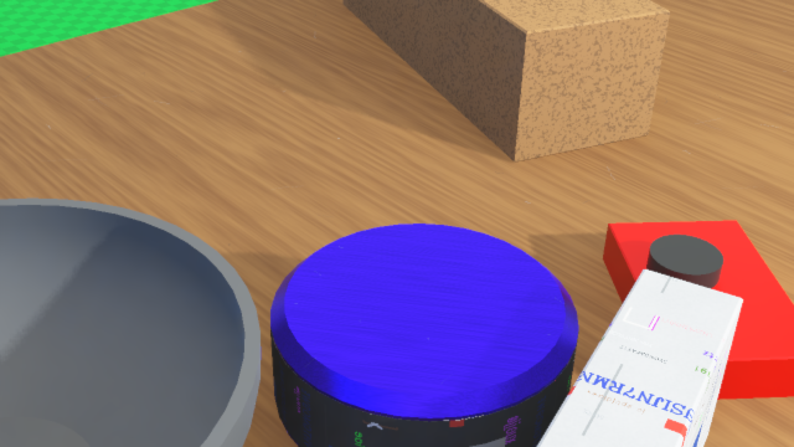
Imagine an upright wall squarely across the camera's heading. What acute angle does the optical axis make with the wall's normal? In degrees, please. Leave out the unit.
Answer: 32
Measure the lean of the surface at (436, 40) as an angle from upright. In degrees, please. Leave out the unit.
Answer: 0
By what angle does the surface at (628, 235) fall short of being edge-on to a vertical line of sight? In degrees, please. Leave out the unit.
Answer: 90
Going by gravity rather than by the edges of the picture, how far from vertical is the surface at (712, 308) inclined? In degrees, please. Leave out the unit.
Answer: 90
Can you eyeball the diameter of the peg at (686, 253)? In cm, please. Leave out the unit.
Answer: 2
